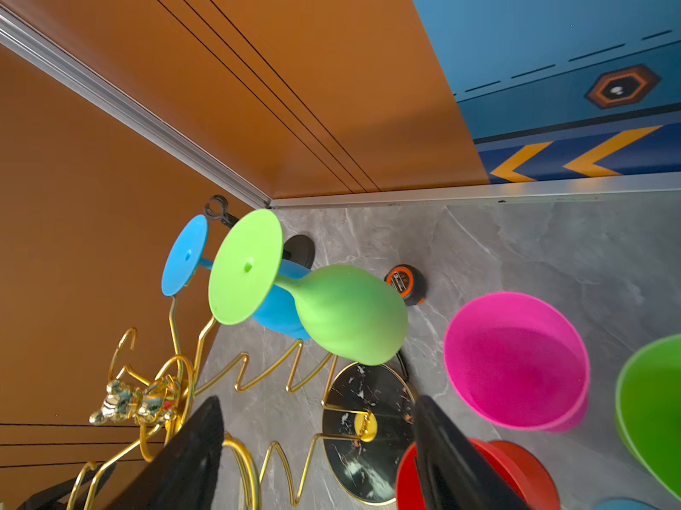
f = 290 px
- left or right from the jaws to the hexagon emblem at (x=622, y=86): right
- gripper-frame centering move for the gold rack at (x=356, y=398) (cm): right 5, down 27
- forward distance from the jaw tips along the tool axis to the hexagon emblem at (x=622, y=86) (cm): 24
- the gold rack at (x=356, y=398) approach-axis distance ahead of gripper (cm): 21
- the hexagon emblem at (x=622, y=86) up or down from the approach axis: up
